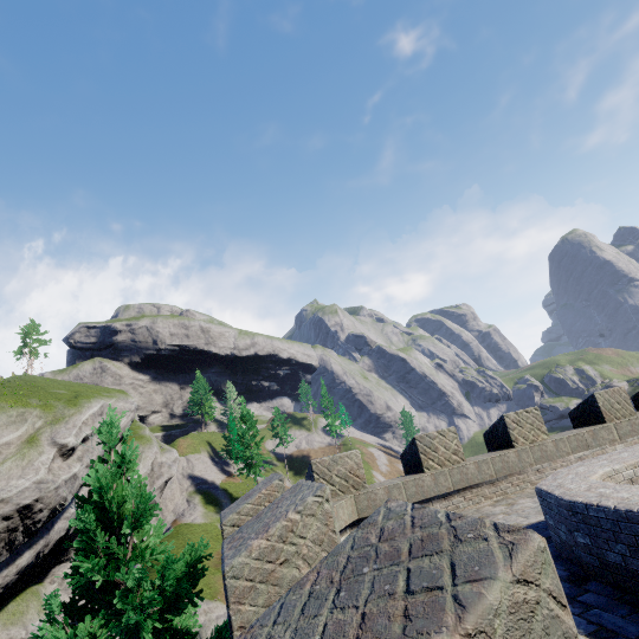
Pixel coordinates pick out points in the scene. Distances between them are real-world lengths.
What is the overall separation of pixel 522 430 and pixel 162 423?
7850 centimetres

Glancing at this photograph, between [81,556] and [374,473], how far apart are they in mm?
69228

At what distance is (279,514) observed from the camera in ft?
13.6

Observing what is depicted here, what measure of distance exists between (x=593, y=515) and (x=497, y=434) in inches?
280

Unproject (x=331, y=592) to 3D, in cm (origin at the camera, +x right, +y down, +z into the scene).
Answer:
(6, 141, 189)

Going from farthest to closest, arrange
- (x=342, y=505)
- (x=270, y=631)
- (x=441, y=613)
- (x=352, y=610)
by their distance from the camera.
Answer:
(x=342, y=505)
(x=270, y=631)
(x=352, y=610)
(x=441, y=613)

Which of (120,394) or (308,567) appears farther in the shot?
(120,394)

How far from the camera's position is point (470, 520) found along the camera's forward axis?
5.66 ft

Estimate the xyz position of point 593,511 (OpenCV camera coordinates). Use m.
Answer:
(3.47, 2.47, 4.82)

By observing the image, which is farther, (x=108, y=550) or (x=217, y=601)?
(x=217, y=601)

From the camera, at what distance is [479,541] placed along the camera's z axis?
1.54 metres

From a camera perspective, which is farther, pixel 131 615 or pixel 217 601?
pixel 217 601

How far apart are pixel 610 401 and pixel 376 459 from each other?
68.8m

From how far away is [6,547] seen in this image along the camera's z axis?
90.4 feet

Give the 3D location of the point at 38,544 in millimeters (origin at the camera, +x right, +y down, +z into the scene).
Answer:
(-24231, 19552, 30991)

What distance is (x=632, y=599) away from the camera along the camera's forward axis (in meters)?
4.38

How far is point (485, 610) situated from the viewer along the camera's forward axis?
1243 mm

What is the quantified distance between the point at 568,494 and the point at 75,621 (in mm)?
9334

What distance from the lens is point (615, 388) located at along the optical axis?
12559 millimetres

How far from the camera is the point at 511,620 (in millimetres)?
1242

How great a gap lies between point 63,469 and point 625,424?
39.6 m

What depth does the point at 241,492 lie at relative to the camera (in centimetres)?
5836

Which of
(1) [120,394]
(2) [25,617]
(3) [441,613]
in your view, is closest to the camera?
(3) [441,613]
